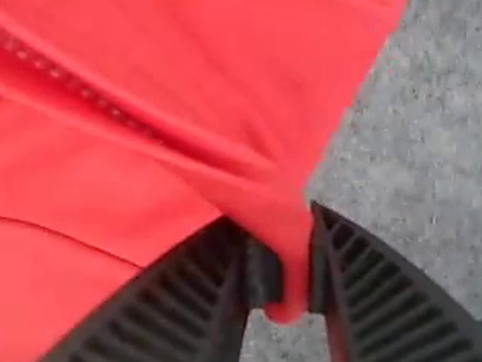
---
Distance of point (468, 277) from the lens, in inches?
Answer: 11.6 in
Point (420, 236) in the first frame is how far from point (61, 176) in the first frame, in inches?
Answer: 5.6 in
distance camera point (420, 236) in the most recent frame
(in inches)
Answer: 11.2 in
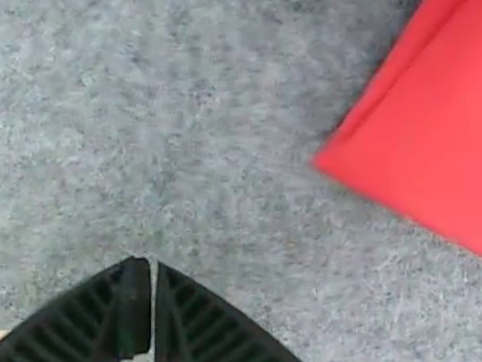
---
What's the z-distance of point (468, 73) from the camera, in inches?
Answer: 7.8 in
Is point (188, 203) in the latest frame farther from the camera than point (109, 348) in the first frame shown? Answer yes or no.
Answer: yes
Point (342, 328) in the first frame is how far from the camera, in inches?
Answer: 4.0 in
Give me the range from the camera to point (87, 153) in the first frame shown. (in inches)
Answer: 9.2 in
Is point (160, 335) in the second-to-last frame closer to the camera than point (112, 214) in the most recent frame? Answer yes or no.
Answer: yes
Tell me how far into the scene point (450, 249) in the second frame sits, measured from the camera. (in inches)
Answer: 9.8 in
